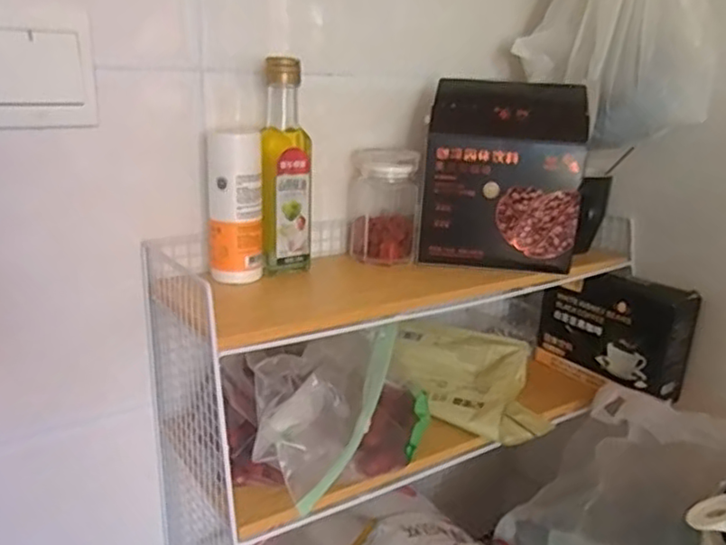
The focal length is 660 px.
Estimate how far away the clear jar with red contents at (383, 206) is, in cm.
66.4
